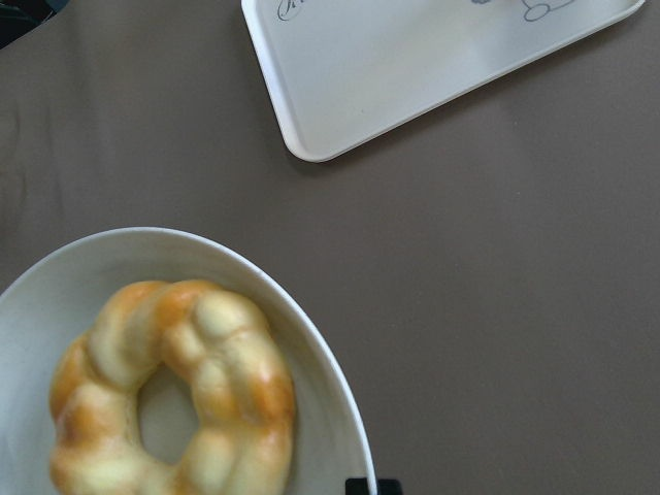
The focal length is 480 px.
Looking through the camera, the point at (97, 298) is about 21.1 cm away.
Seen from the camera, the point at (168, 463) lies at a depth of 18.9 cm.
Measured in 3D, the distance from the point at (586, 376) to the point at (402, 450) is 13.7 cm.
